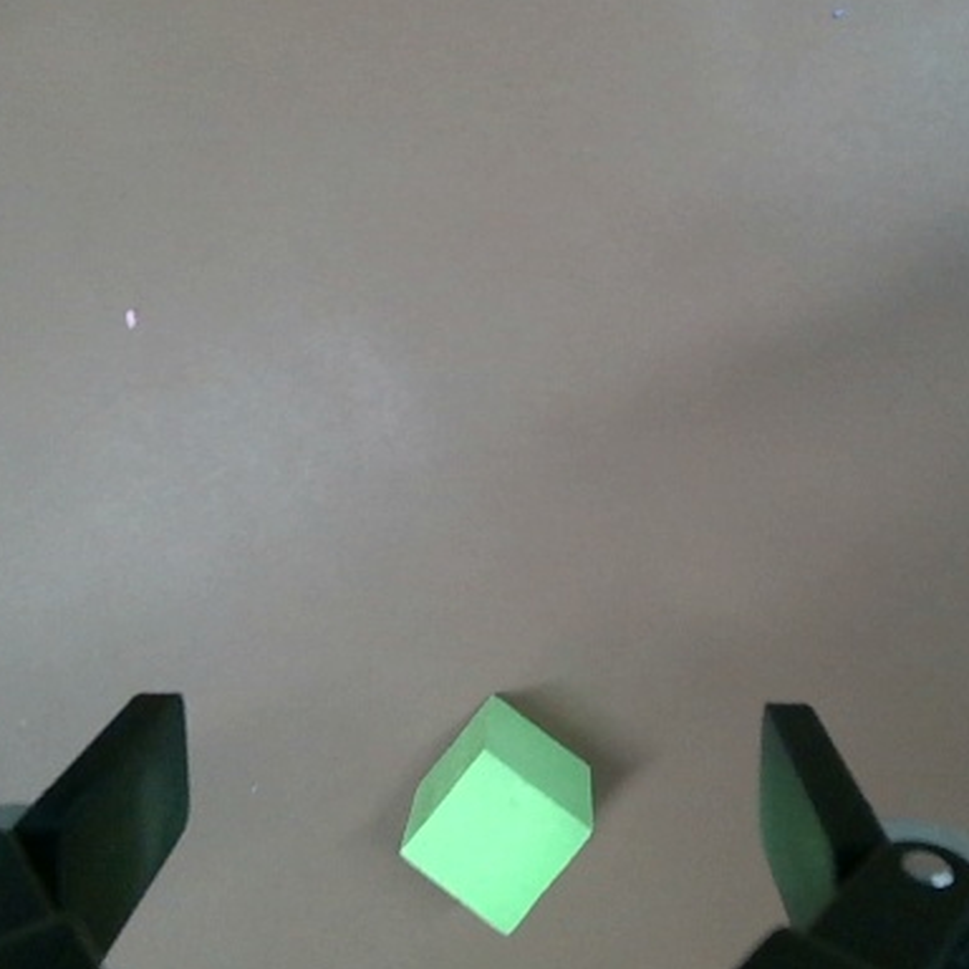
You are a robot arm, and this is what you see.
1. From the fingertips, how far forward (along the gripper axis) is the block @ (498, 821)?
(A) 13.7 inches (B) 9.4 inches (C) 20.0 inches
B
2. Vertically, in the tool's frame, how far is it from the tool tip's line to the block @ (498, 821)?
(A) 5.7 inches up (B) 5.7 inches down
B
